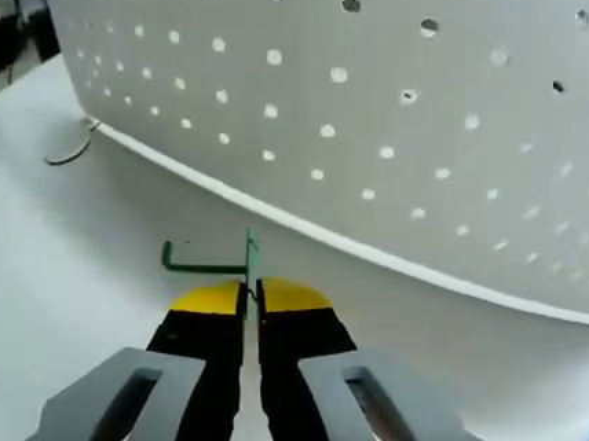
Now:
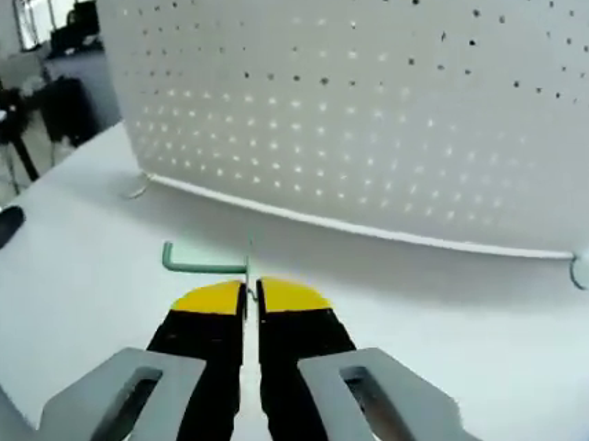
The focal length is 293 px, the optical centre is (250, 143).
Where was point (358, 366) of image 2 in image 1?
on the gripper
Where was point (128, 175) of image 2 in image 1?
[71, 117]
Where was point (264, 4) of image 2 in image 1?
out of view
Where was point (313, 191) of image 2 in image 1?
[447, 225]
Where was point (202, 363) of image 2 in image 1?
on the gripper
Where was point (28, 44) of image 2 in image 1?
out of view
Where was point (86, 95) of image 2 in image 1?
hidden
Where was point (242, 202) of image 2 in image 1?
[265, 211]
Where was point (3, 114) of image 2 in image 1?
out of view
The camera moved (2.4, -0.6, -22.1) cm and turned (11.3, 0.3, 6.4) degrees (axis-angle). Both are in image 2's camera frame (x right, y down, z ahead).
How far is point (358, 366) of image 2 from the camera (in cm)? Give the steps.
Match in image 1: it moves with the camera, so can't triangulate
Estimated depth ≈ 4.9 cm
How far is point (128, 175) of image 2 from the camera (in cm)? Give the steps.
Match in image 1: (71, 117)
Lens distortion: too large to triangulate
Estimated depth ≈ 46.7 cm
